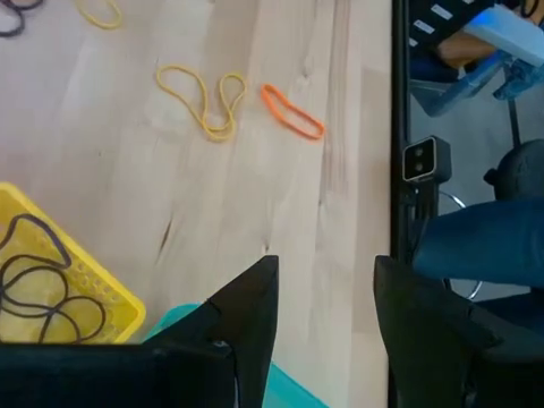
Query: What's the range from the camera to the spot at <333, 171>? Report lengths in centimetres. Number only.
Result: 38.5
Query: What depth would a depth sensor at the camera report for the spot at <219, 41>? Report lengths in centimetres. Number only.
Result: 36.4
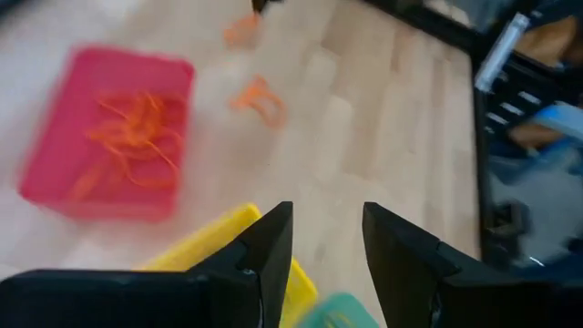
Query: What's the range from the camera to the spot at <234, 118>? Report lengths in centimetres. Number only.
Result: 40.8
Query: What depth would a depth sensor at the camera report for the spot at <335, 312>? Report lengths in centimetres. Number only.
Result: 30.0
